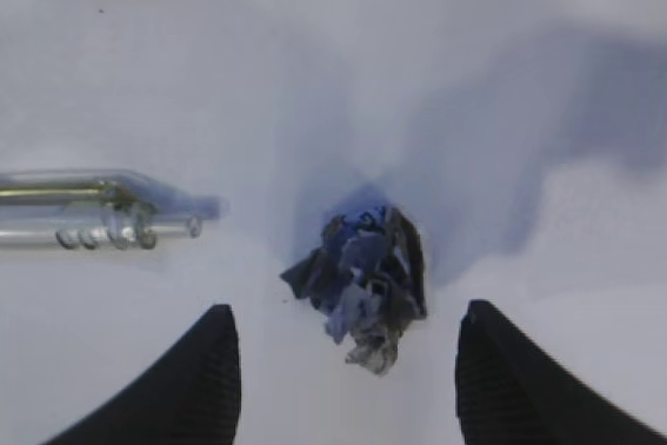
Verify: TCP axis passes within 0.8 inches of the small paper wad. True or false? true
